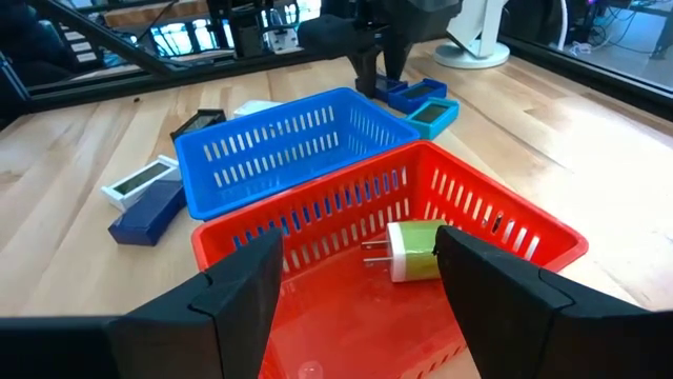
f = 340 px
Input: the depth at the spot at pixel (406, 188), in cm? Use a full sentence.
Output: The spot at pixel (406, 188) sits 23.7 cm from the camera.
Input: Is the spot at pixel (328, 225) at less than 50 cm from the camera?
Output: Yep.
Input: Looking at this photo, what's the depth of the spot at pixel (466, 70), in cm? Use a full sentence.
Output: From the viewpoint of this photo, the spot at pixel (466, 70) is 47.3 cm away.
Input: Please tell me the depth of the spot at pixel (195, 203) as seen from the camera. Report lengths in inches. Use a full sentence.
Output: Relative to the camera, the spot at pixel (195, 203) sits at a depth of 7.7 in.
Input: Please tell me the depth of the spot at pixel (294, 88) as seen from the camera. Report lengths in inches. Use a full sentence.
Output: The distance between the lens and the spot at pixel (294, 88) is 19.2 in.
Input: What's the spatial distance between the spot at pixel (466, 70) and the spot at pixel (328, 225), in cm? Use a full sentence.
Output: The Euclidean distance from the spot at pixel (466, 70) to the spot at pixel (328, 225) measures 36.6 cm.
